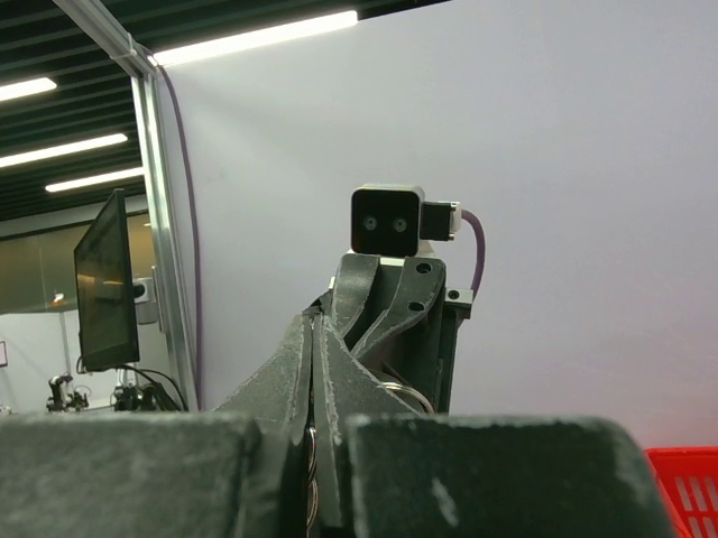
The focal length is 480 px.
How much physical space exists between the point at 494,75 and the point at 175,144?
486 millimetres

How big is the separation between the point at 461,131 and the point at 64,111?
326.8 cm

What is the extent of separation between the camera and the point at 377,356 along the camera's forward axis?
0.195m

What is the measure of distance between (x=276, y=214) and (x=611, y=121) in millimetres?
489

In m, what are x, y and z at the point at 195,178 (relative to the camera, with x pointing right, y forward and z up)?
(-0.252, 0.726, 0.139)

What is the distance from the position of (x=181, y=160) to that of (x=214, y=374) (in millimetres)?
333

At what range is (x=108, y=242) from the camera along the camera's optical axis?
0.598 meters

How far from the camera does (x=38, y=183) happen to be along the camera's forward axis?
13.048 ft

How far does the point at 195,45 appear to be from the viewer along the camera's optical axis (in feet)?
8.289

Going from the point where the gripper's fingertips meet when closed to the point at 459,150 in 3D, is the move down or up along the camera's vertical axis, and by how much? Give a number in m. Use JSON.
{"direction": "up", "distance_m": 0.188}

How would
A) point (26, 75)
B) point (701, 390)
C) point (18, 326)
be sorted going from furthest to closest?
point (18, 326) → point (26, 75) → point (701, 390)

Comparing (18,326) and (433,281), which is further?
(18,326)

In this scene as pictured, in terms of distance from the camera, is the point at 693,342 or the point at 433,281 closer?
the point at 433,281

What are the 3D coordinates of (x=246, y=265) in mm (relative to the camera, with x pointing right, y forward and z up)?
(-170, 714, 6)

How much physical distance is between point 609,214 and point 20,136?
3852mm

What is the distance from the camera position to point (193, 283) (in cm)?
71.6

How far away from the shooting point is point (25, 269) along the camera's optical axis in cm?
415.8

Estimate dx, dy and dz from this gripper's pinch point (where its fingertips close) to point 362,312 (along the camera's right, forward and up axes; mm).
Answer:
(16, 76, -2)

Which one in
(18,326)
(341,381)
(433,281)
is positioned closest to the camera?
(341,381)

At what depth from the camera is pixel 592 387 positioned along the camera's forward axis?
2.238 feet

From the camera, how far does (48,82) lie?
257.8 cm

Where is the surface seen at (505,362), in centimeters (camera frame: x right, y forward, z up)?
(20.2, 69.0, -13.0)

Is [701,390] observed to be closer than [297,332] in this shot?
No

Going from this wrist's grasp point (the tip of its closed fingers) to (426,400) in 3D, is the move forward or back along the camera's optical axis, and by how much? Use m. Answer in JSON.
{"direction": "forward", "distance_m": 0.069}

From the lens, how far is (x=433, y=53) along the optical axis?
71.5 centimetres

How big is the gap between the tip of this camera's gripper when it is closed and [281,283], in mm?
570

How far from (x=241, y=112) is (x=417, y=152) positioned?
0.274 metres
